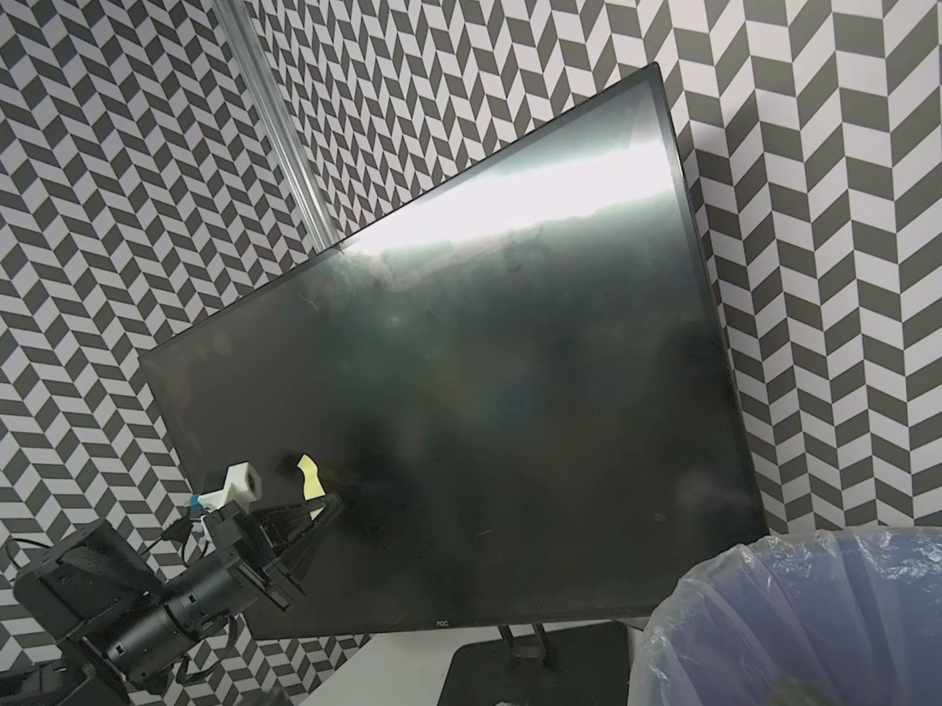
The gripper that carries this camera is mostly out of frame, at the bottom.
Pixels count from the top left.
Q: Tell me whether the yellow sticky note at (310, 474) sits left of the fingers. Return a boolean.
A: true
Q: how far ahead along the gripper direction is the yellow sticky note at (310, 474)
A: 0.352 m
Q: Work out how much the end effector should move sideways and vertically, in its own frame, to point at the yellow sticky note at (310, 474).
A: 0.181 m to the left, 0.176 m down
